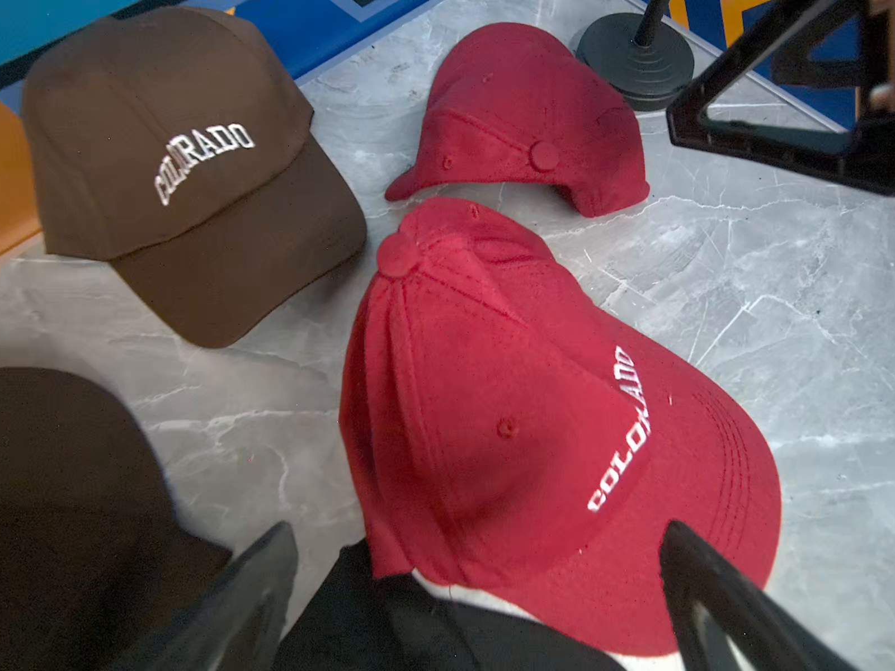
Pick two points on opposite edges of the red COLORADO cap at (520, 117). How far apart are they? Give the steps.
Physical size ≈ 13.7 cm
Opposite edges: (426, 109), (638, 127)
Apparent size = √((638 - 426)² + (127 - 109)²) = 213 px
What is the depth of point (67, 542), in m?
0.181
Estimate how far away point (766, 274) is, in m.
0.304
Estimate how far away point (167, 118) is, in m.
0.227
